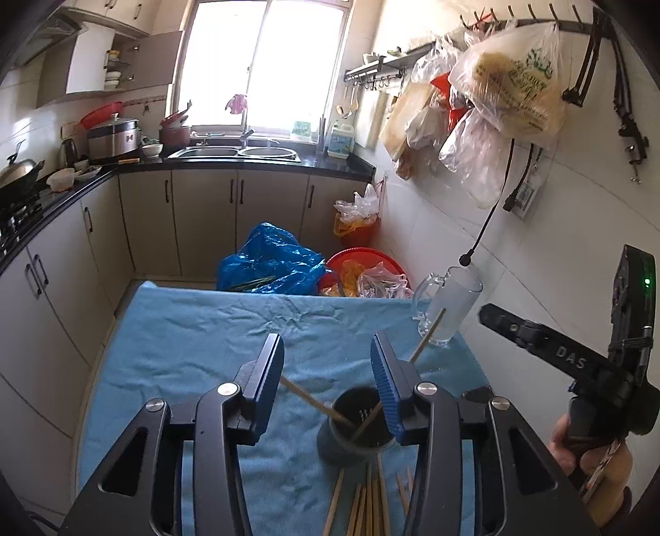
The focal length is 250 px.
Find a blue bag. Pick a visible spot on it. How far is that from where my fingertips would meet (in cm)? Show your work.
Where the fingertips would meet: pixel (327, 341), depth ≈ 13.1 cm
Blue bag: pixel (271, 252), depth ≈ 82.2 cm
Forward = object depth − fingertip depth = 82.2 − 13.1 = 69.1 cm
Right of the fingertips ≈ -18.6 cm
Down from the fingertips ≈ -11.0 cm
Distance = √(forward² + right² + down²) = √(69.1² + (-18.6)² + (-11.0)²) = 72.4 cm
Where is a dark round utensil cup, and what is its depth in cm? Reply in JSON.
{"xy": [335, 449], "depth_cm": 23.7}
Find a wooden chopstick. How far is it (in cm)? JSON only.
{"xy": [340, 479], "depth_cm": 24.8}
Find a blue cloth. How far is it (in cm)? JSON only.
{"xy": [180, 343], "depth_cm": 36.2}
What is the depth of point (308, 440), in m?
0.291
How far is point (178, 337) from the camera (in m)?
0.370
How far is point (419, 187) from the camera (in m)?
0.901
